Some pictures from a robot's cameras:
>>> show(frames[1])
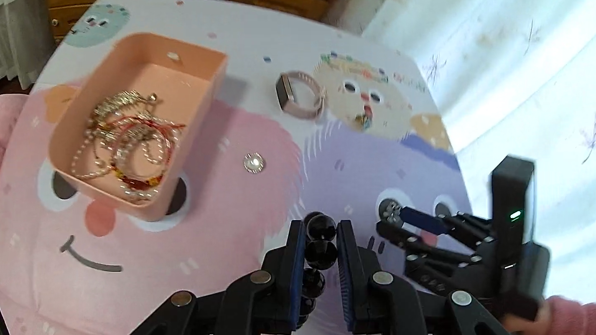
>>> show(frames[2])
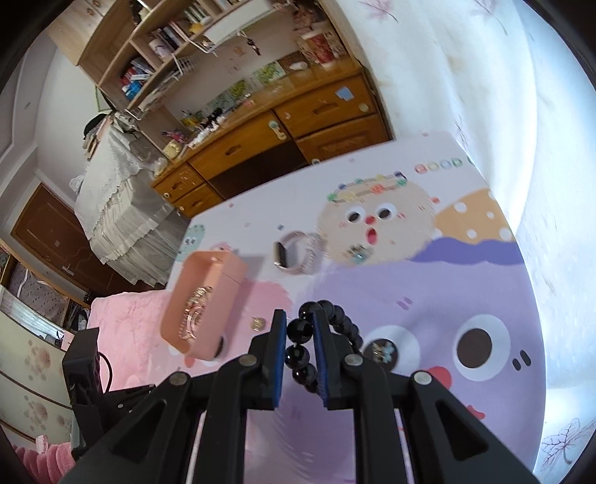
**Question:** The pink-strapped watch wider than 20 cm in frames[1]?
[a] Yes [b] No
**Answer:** b

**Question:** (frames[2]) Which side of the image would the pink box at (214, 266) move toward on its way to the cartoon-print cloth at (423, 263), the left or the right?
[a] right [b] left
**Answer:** a

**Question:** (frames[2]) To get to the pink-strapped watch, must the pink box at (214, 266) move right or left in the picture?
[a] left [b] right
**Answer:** b

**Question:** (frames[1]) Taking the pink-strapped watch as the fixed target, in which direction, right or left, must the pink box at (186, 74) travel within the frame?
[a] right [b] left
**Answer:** a

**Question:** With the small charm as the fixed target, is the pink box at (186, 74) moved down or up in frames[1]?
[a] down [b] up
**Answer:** a

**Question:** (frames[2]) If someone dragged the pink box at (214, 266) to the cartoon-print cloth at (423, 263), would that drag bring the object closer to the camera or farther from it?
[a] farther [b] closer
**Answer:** b

